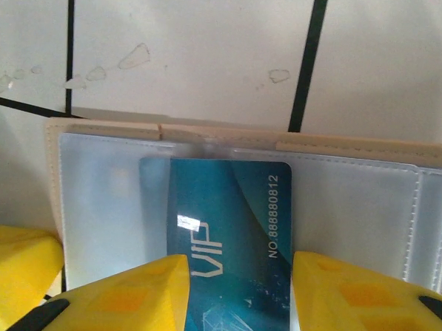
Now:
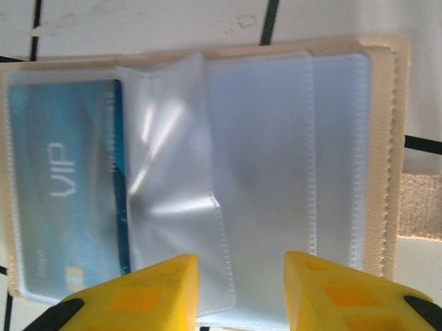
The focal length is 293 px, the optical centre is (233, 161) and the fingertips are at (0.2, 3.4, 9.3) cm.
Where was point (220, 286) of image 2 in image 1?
out of view
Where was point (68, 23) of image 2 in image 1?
[97, 76]
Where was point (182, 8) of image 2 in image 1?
[209, 61]
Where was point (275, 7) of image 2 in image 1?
[311, 63]
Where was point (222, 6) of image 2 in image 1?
[252, 59]
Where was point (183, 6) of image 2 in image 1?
[211, 59]
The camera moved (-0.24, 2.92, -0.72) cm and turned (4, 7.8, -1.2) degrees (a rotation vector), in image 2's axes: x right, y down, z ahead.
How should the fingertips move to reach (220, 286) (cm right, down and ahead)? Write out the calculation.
Match in image 1: out of view, so can't triangulate
Depth by eye: about 10.6 cm
Right of the camera = (x - centre x) * depth / focal length = (220 - 233) * 10.6 / 293 = -0.5 cm
Down from the camera = (y - centre y) * depth / focal length = (286 - 161) * 10.6 / 293 = 4.5 cm
From the fingertips = (right, down, depth) - fingertips = (-0.5, 4.5, 10.6) - (0.2, 3.4, 9.3) = (-0.7, 1.1, 1.3) cm
Would the fingertips close on that exact spot? maybe
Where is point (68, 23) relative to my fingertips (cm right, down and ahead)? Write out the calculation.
Match in image 1: (97, 76)
Lens distortion: small
With the camera's turn undone = (97, 76) rotated by (-4, -7.8, 1.2) degrees = (50, 89)
Shift in y = 89 - 23 = 66 px
Pixels from centre = 89 - 161 = -72 px
Depth = (focal length * move down - pixels from centre * move ahead) / shift = (293 * 2.92 - (-72) * (-0.72)) / 66 = (855.56 - 51.84) / 66 = 803.72 / 66 = 12.2 cm
Right of the camera: about -7.0 cm
Down from the camera: about -5.9 cm
From the fingertips = (right, down, depth) - fingertips = (-7.0, -5.9, 12.2) - (0.2, 3.4, 9.3) = (-7.2, -9.3, 2.9) cm
Would the fingertips close on that exact spot? no
